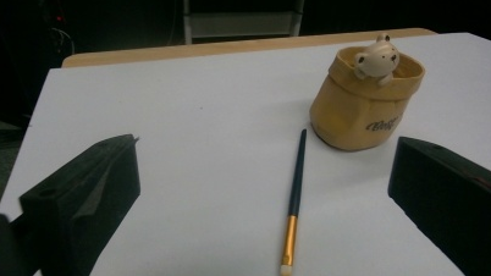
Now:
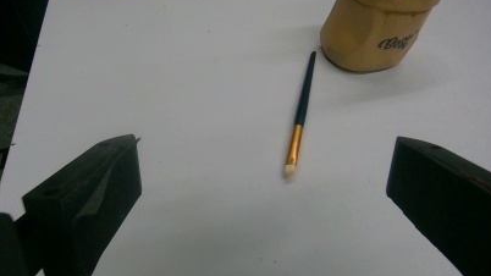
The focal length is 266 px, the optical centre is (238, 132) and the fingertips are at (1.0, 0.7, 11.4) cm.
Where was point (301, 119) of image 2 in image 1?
[295, 208]
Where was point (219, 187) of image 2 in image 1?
out of view
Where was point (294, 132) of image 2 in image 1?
[289, 224]
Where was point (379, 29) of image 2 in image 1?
[365, 115]
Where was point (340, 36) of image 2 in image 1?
[329, 117]
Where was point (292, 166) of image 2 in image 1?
[288, 268]
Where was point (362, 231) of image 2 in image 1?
out of view
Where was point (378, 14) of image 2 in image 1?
[363, 101]
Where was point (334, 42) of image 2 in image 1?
[323, 122]
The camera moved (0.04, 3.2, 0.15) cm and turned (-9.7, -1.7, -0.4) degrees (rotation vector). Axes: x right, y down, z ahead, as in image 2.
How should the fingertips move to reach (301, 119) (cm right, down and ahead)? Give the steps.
Match in image 1: (295, 208)
Lens distortion: small
Without the rotation = (295, 208) rotated by (9.7, 1.7, 0.4) degrees = (301, 162)
Shift in y = 162 − 119 = 43 px
Pixels from centre = 162 − 132 = 30 px
Depth = (focal length × move down − pixels from centre × move ahead) ÷ shift = (266 × 3.2 − 30 × 0.15) ÷ 43 = (851.2 − 4.5) ÷ 43 = 846.7 ÷ 43 = 19.7 cm
Right of the camera = (x − centre x) × depth ÷ focal length = (301 − 238) × 19.7 ÷ 266 = 4.7 cm
Down from the camera = (y − centre y) × depth ÷ focal length = (119 − 132) × 19.7 ÷ 266 = -1.0 cm
From the fingertips = (right, down, depth) − fingertips = (4.7, -1.0, 19.7) − (1.0, 0.7, 11.4) = (3.7, -1.7, 8.3) cm
Would the fingertips close on that exact spot? no
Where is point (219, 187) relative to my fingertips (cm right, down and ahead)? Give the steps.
Match in image 1: out of view, so can't triangulate
Depth ≈ 16.5 cm
Right of the camera = (x − centre x) × depth ÷ focal length = (219 − 238) × 16.5 ÷ 266 = -1.2 cm
Down from the camera = (y − centre y) × depth ÷ focal length = (187 − 132) × 16.5 ÷ 266 = 3.4 cm
From the fingertips = (right, down, depth) − fingertips = (-1.2, 3.4, 16.5) − (1.0, 0.7, 11.4) = (-2.2, 2.7, 5.1) cm
Would the fingertips close on that exact spot? no
